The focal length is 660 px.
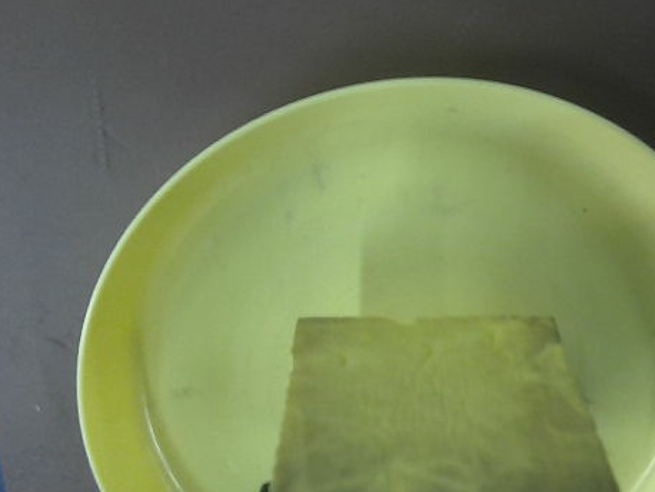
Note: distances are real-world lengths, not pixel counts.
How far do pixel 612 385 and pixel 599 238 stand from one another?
1.96 inches

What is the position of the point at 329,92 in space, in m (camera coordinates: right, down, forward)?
(0.001, -0.037, 0.159)

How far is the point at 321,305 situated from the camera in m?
0.192

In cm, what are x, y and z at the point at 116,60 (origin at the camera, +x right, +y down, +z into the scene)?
(-5.3, -4.7, 17.4)

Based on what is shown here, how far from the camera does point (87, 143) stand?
18.1 cm

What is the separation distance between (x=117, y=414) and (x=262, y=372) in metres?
0.042

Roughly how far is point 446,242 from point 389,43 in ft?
0.182

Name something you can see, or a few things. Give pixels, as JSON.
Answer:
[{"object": "small yellow foam cube", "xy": [439, 471]}]

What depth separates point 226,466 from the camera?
0.210 m

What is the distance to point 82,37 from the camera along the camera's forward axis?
6.79 inches

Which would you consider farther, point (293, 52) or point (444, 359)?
point (293, 52)

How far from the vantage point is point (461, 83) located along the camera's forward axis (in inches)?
6.17

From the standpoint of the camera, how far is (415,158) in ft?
0.577

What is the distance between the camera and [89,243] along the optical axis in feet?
0.625

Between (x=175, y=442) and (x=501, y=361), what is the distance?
0.115 metres

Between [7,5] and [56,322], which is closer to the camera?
[7,5]

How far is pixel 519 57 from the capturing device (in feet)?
0.555

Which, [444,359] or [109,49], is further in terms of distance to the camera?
[109,49]
